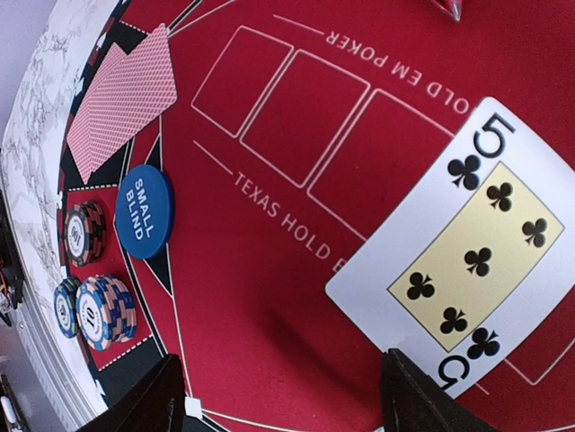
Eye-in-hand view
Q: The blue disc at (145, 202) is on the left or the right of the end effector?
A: left
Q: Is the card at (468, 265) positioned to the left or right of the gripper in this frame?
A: right
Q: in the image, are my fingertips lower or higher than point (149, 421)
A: higher
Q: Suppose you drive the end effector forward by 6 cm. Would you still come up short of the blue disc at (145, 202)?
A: yep
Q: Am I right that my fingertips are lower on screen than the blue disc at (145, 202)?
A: yep
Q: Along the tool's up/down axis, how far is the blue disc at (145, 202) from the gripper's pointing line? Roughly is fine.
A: up: 3 cm
